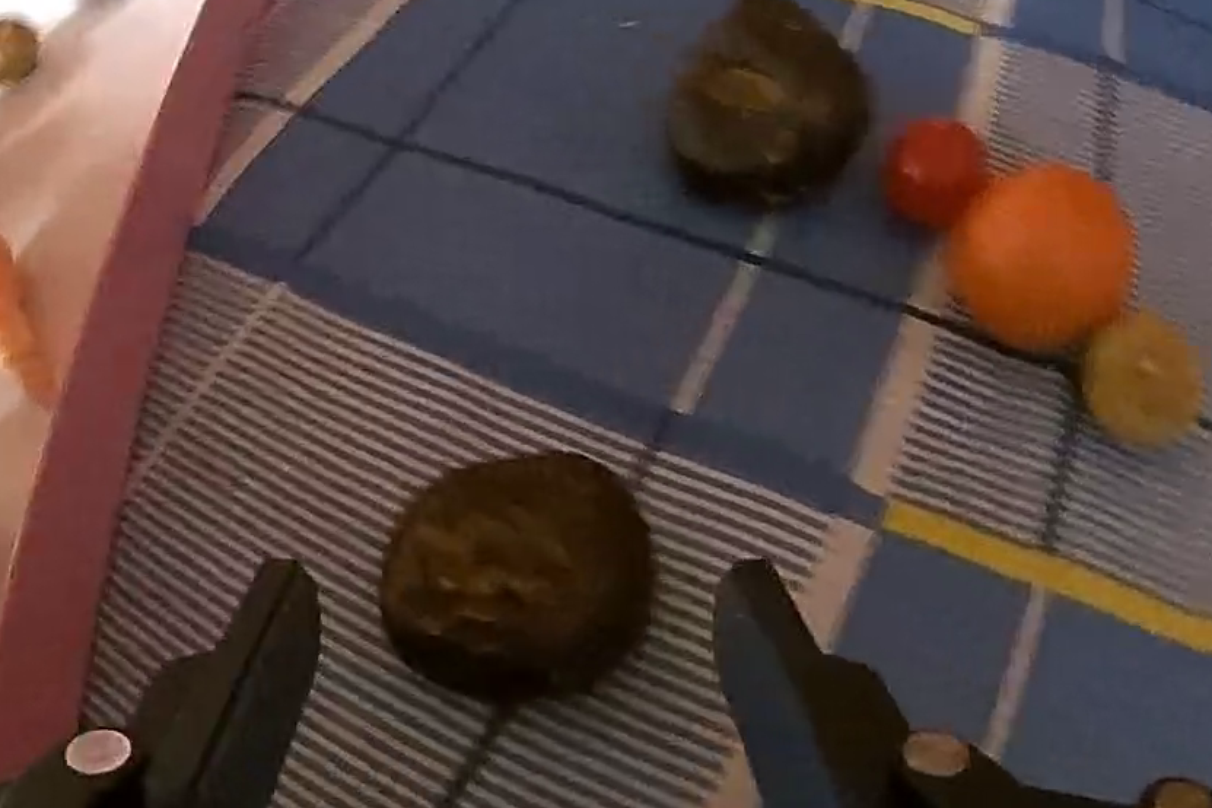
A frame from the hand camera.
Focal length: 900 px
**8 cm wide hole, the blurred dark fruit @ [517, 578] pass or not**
yep

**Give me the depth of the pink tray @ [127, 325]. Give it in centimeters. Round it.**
about 18 cm

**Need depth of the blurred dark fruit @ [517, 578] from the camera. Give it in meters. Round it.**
about 0.13 m

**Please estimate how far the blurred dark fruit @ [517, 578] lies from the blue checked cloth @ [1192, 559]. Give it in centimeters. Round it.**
about 13 cm

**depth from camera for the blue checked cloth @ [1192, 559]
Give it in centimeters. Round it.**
about 13 cm

